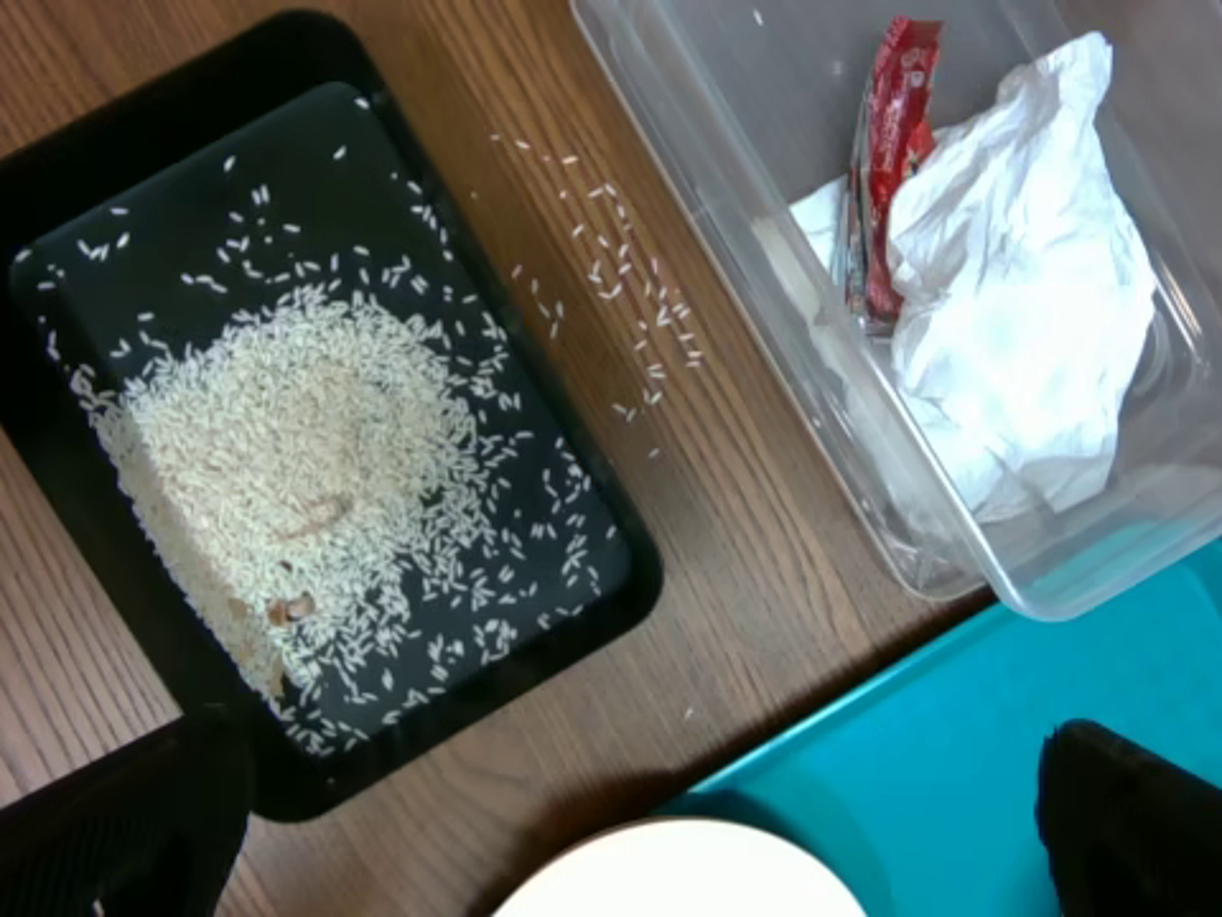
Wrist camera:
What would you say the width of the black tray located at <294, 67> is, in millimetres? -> 194 millimetres
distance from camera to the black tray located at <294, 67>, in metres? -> 0.330 metres
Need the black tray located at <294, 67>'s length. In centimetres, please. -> 27.5 centimetres
